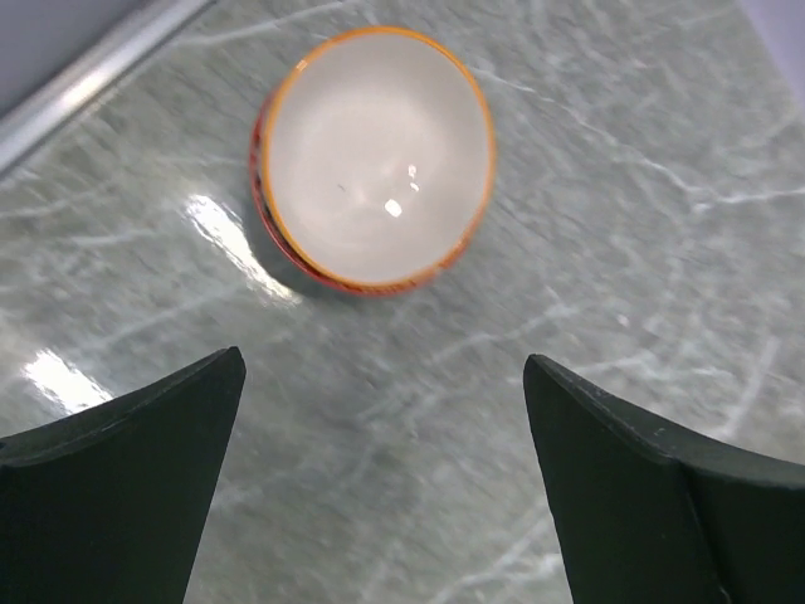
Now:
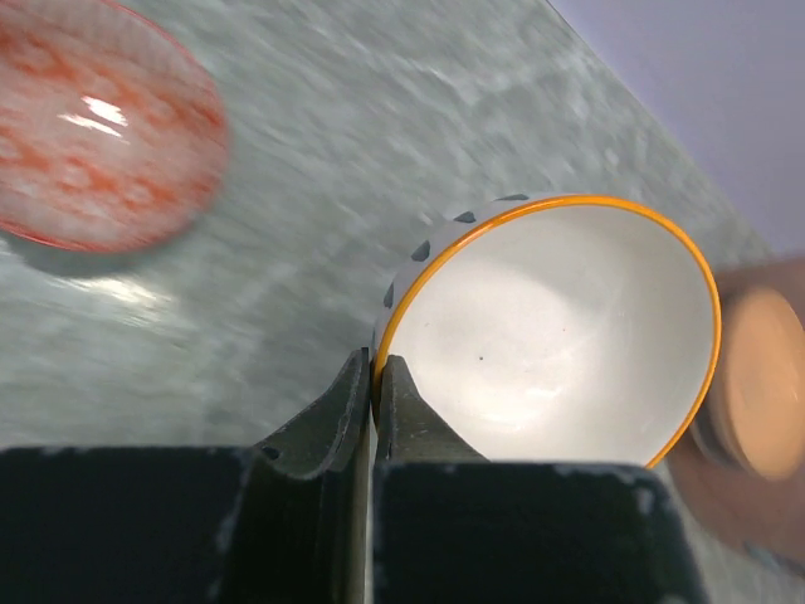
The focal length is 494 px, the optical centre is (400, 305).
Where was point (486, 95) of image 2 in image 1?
[716, 205]
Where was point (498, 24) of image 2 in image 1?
[750, 139]
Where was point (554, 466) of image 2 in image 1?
on the gripper
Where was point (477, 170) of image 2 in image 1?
[687, 283]
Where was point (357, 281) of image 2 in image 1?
hidden
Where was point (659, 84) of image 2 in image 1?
out of view
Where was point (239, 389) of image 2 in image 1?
[410, 436]
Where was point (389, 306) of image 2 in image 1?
moved
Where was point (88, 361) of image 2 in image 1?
[300, 373]
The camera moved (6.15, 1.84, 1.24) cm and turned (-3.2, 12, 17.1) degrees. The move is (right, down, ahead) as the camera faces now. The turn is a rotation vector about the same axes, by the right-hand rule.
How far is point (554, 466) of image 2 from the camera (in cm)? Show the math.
Same point in image 1: it moves with the camera, so can't triangulate
Estimated depth ≈ 3.4 cm
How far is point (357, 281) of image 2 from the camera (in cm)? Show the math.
Same point in image 1: hidden, so can't triangulate
Estimated depth ≈ 34.5 cm
